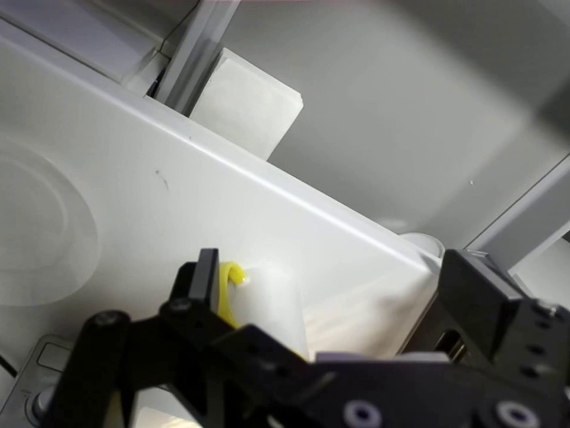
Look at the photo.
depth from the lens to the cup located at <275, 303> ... 36.9cm
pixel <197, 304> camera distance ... 11.5cm
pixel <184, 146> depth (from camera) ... 32.9cm
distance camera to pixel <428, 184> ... 60.4cm
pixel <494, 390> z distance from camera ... 8.0cm
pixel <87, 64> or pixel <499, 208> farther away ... pixel <499, 208>
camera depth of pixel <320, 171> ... 57.6cm
